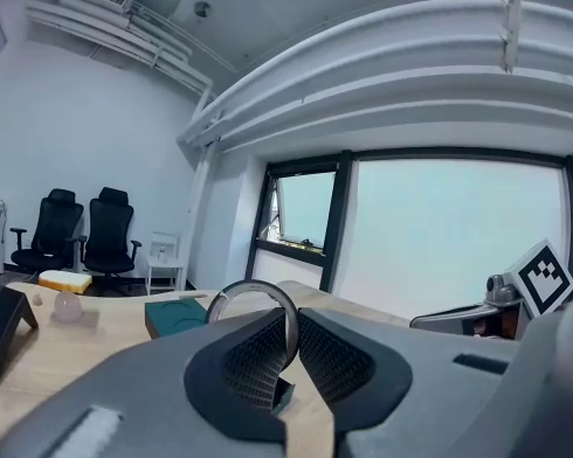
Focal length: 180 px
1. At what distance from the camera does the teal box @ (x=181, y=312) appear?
approximately 16.1 in
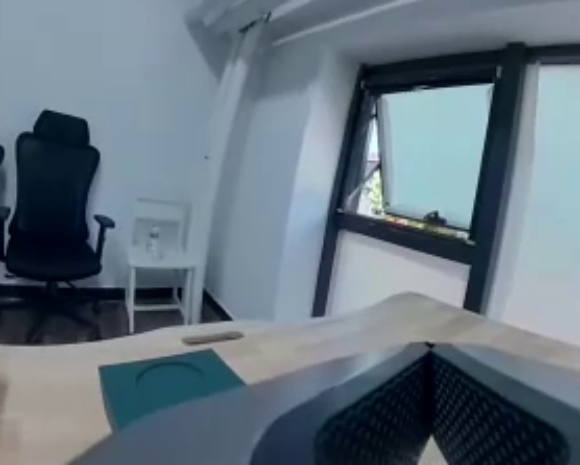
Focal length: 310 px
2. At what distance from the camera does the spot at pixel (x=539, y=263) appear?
approximately 36.8 in
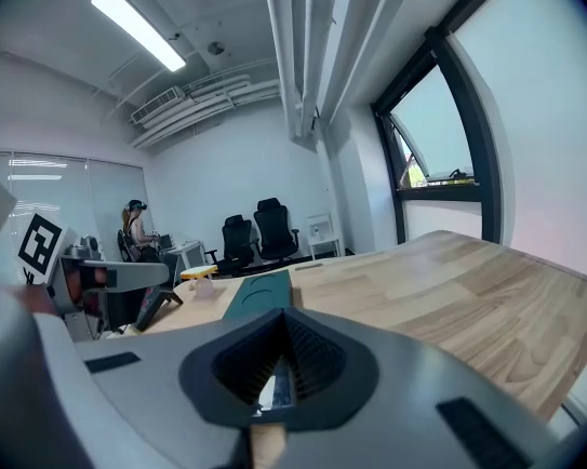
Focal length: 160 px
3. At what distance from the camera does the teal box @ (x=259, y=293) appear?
approximately 16.0 in
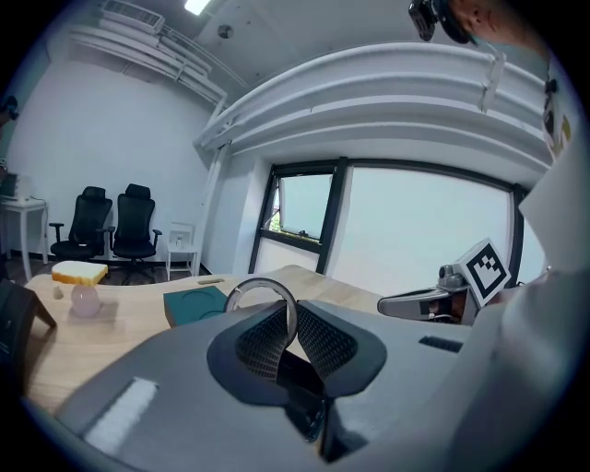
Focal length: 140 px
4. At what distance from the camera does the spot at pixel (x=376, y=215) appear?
approximately 43.8 in
